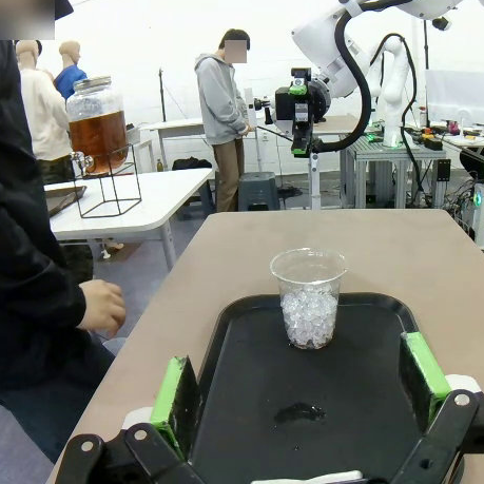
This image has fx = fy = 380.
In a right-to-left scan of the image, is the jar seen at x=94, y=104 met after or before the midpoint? After.
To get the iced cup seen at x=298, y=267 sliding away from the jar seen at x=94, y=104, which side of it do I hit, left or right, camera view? Left.
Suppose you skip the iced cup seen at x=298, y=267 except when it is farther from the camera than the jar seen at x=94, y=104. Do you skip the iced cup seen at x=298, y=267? Yes.
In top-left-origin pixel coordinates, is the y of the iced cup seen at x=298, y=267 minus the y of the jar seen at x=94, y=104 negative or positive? Positive.
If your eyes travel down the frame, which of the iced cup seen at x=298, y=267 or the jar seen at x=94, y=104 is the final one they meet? The iced cup.
